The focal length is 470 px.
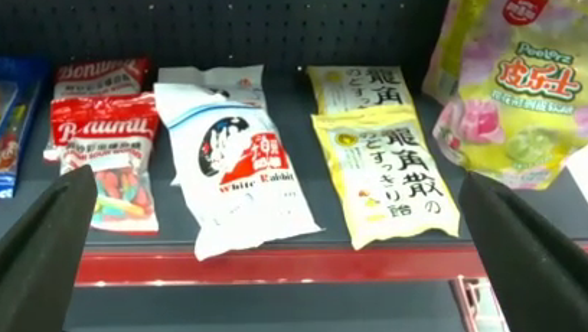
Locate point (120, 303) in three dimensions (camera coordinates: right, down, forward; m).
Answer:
(-0.308, 0.244, 0.798)

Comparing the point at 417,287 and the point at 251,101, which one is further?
the point at 417,287

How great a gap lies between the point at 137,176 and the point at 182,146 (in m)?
0.063

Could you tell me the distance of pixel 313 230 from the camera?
19.67 inches

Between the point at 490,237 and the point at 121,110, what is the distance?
50.5 cm

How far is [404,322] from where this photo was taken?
2.760ft

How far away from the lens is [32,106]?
56.9 cm

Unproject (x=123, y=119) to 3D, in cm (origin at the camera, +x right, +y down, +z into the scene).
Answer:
(-20.0, -5.5, 54.2)

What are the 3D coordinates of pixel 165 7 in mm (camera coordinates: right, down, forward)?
(-160, -194, 589)

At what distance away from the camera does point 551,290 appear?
0.310ft

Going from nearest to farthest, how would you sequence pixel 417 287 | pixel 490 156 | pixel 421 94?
1. pixel 490 156
2. pixel 421 94
3. pixel 417 287

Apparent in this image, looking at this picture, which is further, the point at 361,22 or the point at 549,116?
the point at 361,22

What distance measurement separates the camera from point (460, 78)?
0.565 metres

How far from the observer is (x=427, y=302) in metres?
0.873

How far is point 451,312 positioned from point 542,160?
409 mm

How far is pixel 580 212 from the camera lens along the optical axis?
57.6cm

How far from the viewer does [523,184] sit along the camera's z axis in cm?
58.0

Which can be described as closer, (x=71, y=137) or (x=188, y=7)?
(x=71, y=137)

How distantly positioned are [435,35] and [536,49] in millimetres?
174

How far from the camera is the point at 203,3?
1.939 feet

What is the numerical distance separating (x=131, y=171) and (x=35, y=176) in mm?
118

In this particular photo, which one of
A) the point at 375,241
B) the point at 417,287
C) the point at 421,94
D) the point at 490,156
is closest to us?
the point at 375,241

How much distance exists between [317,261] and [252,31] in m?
0.313
